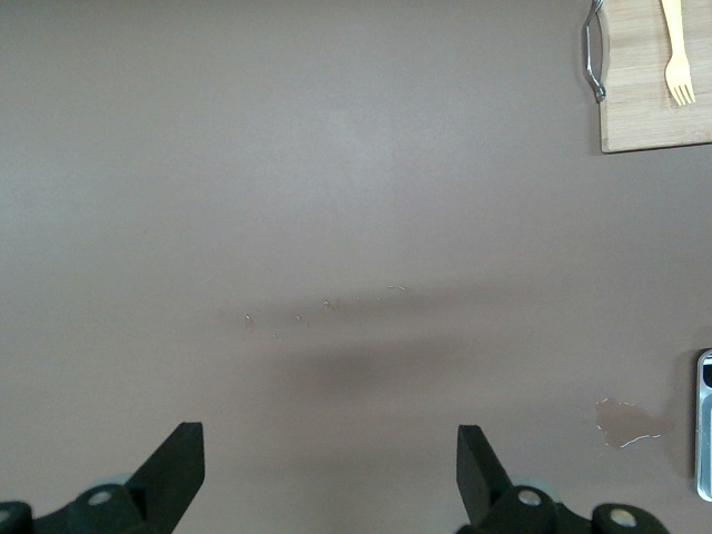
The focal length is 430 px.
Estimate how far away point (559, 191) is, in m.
0.523
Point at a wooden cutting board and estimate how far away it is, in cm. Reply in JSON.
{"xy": [641, 117], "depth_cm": 50.4}
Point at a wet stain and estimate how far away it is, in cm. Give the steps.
Pixel: (626, 423)
Endpoints: (598, 418), (659, 436)
Apparent size = sqrt((659 - 598)**2 + (436 - 418)**2) = 64 px
True size ~ 8.5 cm
Distance from the camera = focal length * true size / apparent size = 430 * 8.5 / 64 = 57.1 cm
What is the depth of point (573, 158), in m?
0.517
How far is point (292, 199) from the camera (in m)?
0.531
